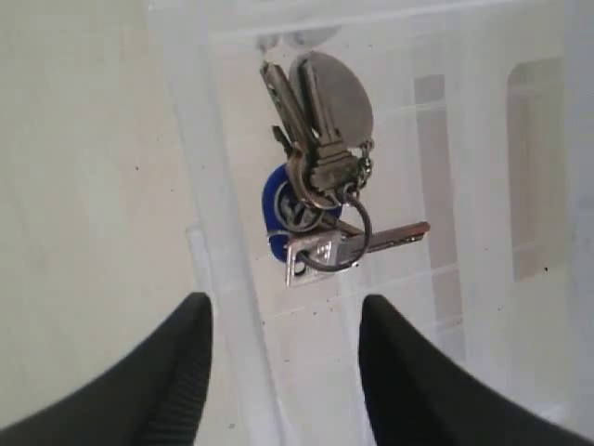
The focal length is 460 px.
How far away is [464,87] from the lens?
1.166ft

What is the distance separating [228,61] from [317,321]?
0.684 ft

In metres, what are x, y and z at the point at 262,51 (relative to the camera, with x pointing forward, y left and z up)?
(0.318, 0.023, 0.106)

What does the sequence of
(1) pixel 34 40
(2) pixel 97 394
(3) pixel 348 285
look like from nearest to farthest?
1. (2) pixel 97 394
2. (1) pixel 34 40
3. (3) pixel 348 285

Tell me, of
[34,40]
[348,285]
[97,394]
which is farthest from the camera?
[348,285]

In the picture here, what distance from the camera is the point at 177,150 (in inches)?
12.14

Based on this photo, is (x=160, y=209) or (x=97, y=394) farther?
(x=160, y=209)

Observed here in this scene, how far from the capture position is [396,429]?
0.289ft

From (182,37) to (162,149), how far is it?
73mm

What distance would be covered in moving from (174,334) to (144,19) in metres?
0.252

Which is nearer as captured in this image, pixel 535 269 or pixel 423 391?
pixel 423 391

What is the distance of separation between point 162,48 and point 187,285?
16.0 centimetres

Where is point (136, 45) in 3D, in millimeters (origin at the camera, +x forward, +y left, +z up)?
(290, 100, 100)

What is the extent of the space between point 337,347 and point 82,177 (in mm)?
232

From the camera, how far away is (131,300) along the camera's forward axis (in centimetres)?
31.2

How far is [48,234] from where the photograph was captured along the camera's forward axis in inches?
11.35

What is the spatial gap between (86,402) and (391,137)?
0.310m

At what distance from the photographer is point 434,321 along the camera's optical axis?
39.2 cm

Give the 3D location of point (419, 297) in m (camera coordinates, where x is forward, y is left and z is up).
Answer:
(0.385, -0.103, -0.078)

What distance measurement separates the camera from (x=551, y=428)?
0.063 m

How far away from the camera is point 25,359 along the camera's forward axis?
0.966ft

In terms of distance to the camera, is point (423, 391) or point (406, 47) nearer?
point (423, 391)

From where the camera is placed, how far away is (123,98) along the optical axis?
292 millimetres
